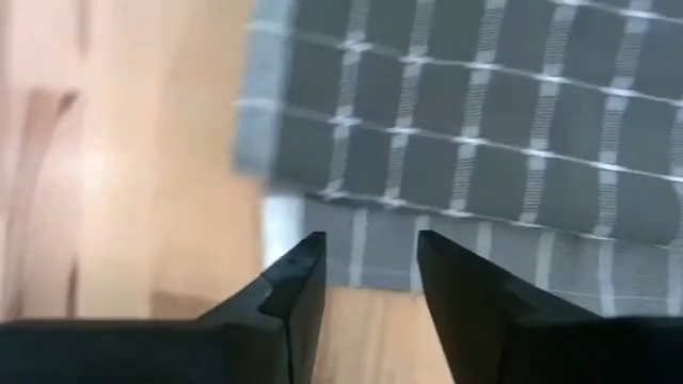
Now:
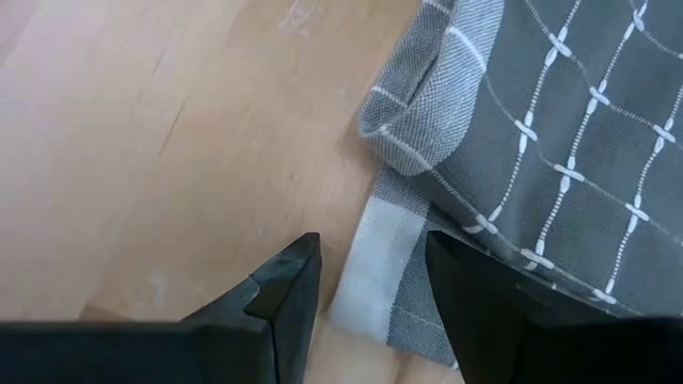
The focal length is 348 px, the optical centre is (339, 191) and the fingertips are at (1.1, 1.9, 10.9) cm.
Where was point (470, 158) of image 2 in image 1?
[291, 161]
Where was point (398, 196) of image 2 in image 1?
[275, 192]
